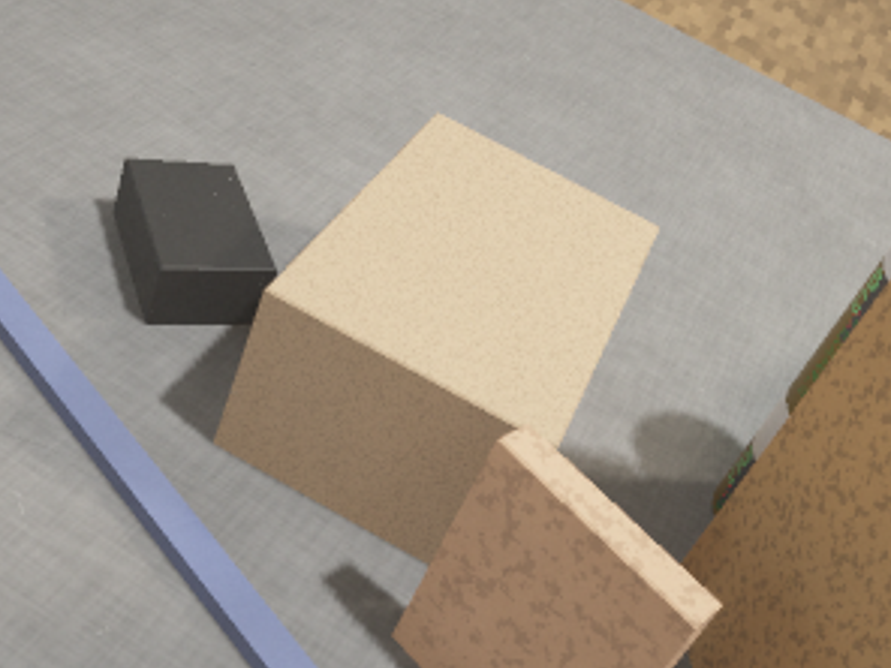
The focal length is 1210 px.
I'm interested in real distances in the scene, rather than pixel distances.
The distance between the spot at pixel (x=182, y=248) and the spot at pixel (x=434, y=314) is 10.3 cm.
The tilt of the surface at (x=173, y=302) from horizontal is 90°.
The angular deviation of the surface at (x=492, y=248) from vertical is 90°.
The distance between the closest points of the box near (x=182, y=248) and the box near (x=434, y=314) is 1.6 cm.
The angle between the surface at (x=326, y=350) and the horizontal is 90°.
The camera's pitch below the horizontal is 37°.
